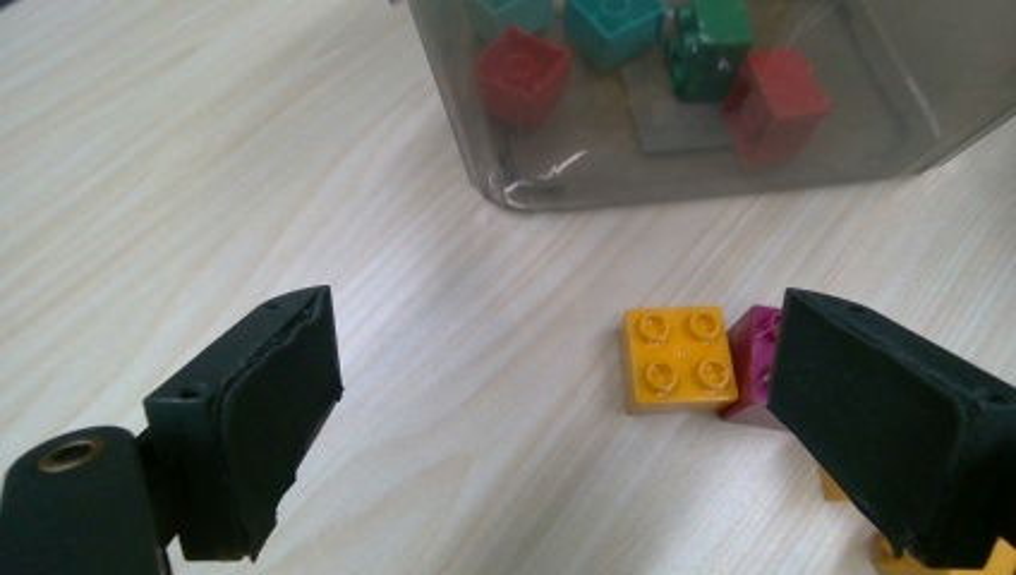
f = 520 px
Operator: Does the yellow brick at 679,358 fit in 2 inches of space side to side?
Robot: Yep
Operator: Based on this photo, what's the distance between the magenta brick at 756,360 and the yellow brick at 679,358, in inches?
Robot: 0.9 inches
Operator: Compute the depth of the magenta brick at 756,360 in camera coordinates. Give it in inches.
Robot: 6.1 inches
